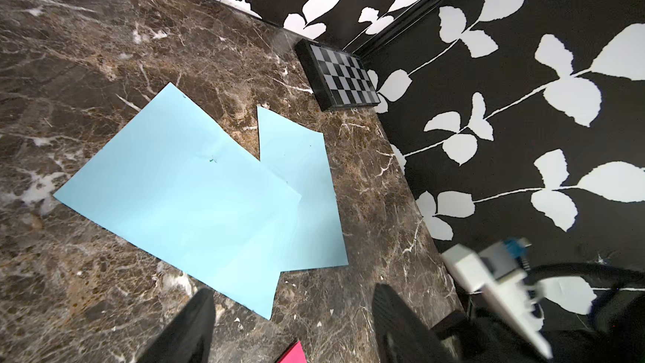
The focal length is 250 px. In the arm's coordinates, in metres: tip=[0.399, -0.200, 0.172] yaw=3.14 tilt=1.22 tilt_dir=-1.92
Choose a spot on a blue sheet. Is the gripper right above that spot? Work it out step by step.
Blue sheet: pixel (174, 187)
Going straight down, the gripper lands at: (152, 319)
Offset right in the image ~ -0.011 m (measured parallel to the ground, though from here the point appears right of the landing spot)
Offset up in the image ~ 0.099 m
Image right, in the arm's axes = (cos(yaw), sin(yaw)) = (cos(3.14), sin(3.14)) = (-1.000, 0.002)
Image up, in the arm's axes = (-sin(yaw), cos(yaw)) = (-0.002, -1.000)
Move = offset right * image right + offset up * image up = -0.011 * (-1.000, 0.002) + 0.099 * (-0.002, -1.000) = (0.011, -0.099) m
Goal = tip + move = (0.399, -0.200) + (0.011, -0.099) = (0.410, -0.299) m
Distance to move = sqrt(0.011**2 + (-0.099)**2) = 0.100 m
Lined up (within 0.02 m)? 0.100 >= 0.02, so no
